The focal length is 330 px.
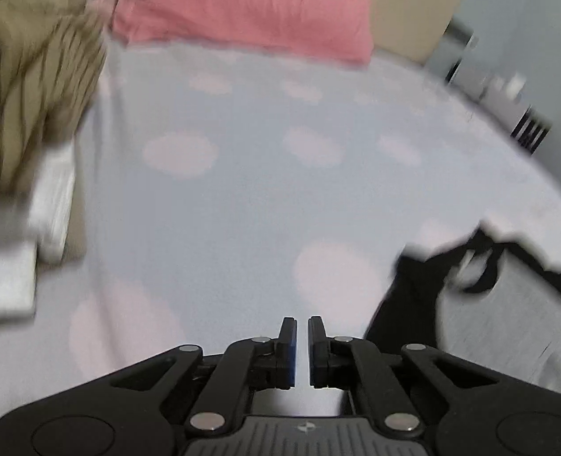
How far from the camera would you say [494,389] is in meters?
0.058

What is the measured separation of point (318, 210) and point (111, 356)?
0.175 m

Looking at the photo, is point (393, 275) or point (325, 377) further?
point (393, 275)

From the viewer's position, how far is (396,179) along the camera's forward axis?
303mm

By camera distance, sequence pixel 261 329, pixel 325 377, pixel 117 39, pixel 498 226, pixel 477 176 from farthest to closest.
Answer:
pixel 117 39, pixel 477 176, pixel 498 226, pixel 261 329, pixel 325 377

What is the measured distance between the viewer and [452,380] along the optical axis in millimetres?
71

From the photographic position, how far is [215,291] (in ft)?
0.605

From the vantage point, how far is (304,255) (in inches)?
8.50

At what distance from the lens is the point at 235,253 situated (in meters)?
0.205

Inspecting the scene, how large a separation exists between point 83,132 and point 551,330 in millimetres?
467

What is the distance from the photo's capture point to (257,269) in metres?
0.201

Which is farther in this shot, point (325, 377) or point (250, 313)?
point (250, 313)

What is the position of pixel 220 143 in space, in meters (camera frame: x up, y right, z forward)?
(0.074, -0.053, 0.279)

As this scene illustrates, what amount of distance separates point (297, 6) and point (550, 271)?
732 mm

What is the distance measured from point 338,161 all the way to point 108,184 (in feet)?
0.658

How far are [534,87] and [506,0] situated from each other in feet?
1.737

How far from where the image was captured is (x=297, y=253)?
0.216 m

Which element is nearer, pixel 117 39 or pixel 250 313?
pixel 250 313

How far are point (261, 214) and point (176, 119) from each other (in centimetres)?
14.1

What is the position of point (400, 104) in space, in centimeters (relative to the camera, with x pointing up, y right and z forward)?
(18.7, 17.7, 44.6)

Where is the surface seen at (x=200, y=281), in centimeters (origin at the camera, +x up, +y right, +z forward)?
(-3.1, -4.7, 18.6)

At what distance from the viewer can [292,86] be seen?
394 mm

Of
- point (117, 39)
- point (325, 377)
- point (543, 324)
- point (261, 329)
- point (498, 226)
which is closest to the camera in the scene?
point (325, 377)
